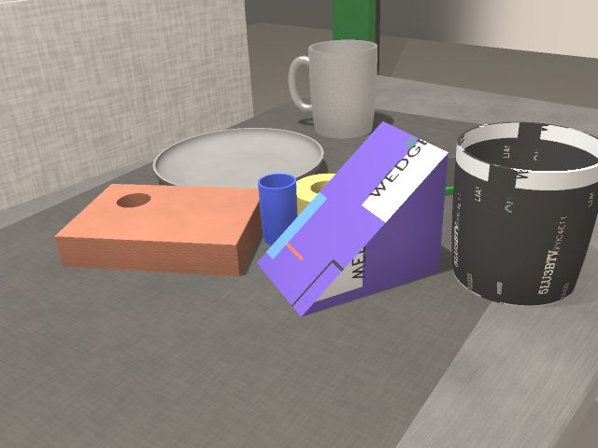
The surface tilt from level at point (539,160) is 89 degrees.
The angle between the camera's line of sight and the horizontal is 28 degrees.
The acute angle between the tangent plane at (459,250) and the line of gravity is 5 degrees.
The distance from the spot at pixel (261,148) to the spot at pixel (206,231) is 0.25m.
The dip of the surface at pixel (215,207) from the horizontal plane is 0 degrees.
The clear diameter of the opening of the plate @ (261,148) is 0.17m.
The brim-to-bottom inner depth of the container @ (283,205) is 0.05m.
